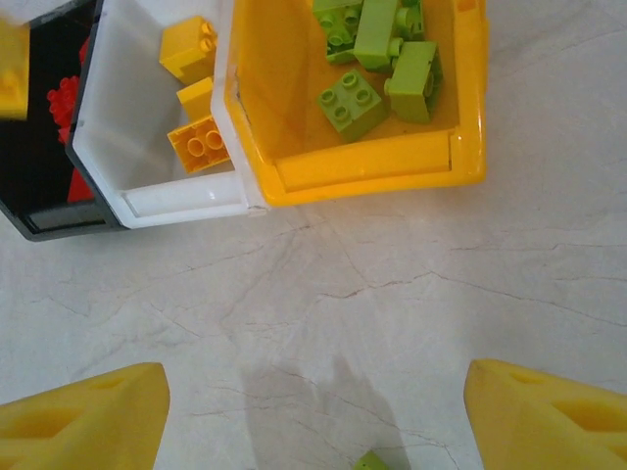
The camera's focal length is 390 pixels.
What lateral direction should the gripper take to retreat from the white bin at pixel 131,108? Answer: Right.
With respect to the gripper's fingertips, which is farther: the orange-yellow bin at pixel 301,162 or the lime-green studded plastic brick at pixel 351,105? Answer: The lime-green studded plastic brick.
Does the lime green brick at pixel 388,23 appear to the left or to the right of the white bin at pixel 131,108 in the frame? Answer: Right.
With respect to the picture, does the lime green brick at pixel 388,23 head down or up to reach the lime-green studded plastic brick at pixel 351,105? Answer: Down.
